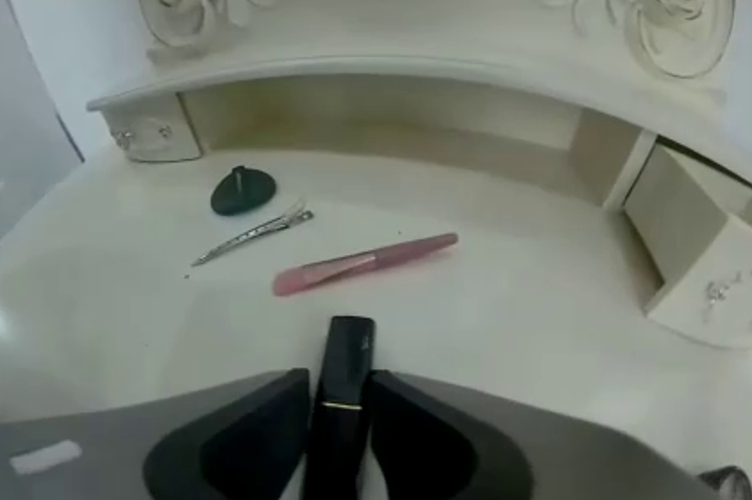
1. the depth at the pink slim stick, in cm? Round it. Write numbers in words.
Fifteen centimetres
